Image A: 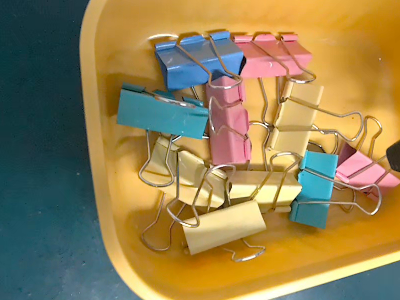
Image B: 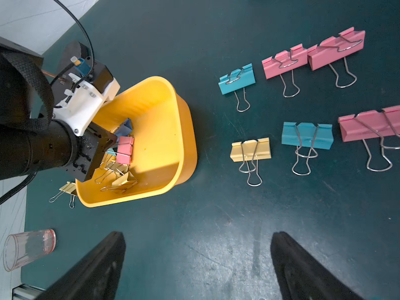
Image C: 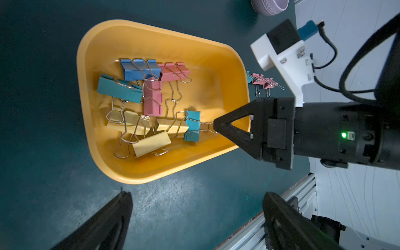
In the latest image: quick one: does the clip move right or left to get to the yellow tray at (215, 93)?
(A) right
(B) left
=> (A)
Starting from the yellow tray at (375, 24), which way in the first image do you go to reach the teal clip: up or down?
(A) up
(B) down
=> (B)
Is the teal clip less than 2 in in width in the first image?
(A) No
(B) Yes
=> (B)
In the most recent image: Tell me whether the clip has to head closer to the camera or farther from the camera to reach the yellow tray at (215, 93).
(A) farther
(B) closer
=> (A)
